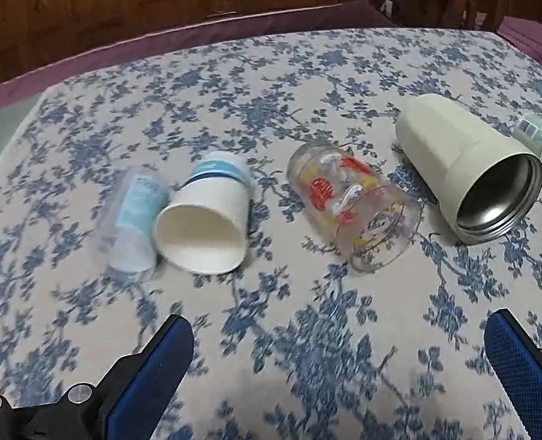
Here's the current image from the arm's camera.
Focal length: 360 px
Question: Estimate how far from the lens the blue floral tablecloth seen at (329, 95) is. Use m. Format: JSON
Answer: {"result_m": 0.453}

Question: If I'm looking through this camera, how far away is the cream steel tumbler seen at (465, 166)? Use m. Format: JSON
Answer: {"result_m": 0.229}

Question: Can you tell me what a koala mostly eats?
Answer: A koala mostly eats eucalyptus leaves.

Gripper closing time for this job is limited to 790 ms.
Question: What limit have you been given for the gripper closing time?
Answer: 790 ms

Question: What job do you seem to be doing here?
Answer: Handling cups on a table

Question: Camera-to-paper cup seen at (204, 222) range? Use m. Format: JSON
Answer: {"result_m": 0.252}

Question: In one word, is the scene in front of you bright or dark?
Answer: Bright

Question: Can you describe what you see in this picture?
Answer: Several cups and tumblers lie on their sides on a white cloth with a blue floral pattern, with dark gripper fingers at the bottom of the view.

